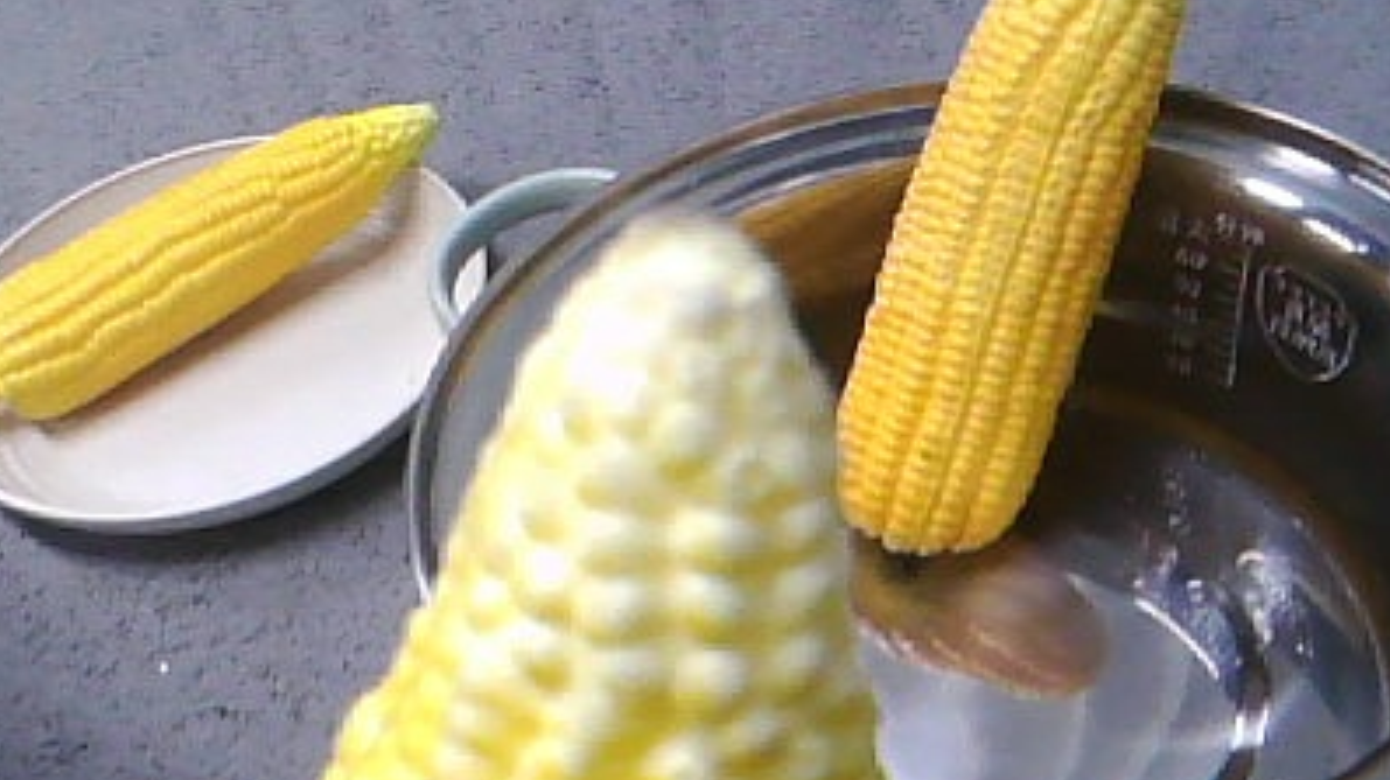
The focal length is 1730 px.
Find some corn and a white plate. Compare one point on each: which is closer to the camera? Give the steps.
Corn: pixel (985, 299), depth ~ 39.6 cm
White plate: pixel (306, 379), depth ~ 59.6 cm
Depths: 39.6 < 59.6
Closer: corn
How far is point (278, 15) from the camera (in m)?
0.774
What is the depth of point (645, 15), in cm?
71.9
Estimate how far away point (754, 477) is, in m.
0.089
